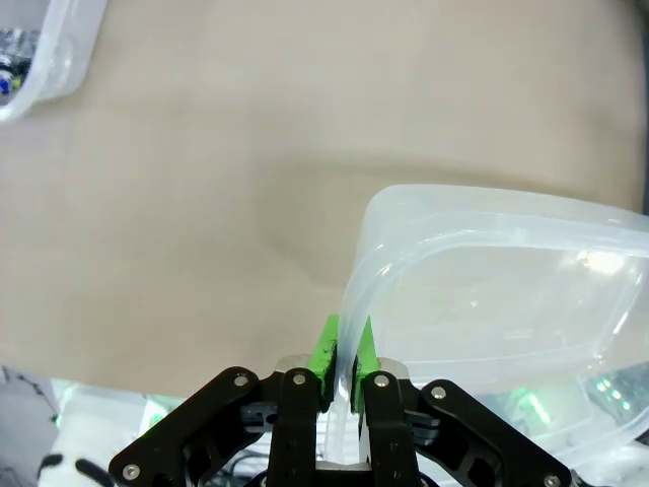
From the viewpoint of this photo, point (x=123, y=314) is 31 cm away.
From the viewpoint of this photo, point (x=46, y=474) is 28 cm away.
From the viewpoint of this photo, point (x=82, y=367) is 32 cm away.
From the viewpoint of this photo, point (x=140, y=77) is 25 cm away.
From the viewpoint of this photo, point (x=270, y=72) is 26 cm away.
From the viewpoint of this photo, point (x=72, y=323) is 30 cm away.
